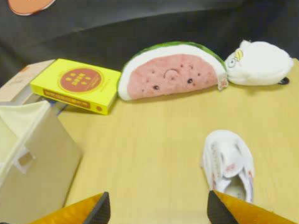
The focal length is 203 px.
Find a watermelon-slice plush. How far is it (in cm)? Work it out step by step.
Pixel: (171, 71)
Opposite edges: (120, 76), (221, 63)
Size in the image = √((221 - 120)² + (76 - 63)²) = 102 px
True size ≈ 27.1 cm
Depth = focal length × true size / size in the image = 203 × 27.1 / 102 = 53.9 cm
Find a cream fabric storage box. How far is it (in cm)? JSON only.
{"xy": [16, 165], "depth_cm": 23.9}
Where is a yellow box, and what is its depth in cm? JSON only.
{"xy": [77, 85], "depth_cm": 56.1}
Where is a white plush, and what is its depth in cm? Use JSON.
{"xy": [259, 63], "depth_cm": 48.3}
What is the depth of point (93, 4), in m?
0.667
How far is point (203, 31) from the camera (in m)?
0.737
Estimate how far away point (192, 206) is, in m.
0.287
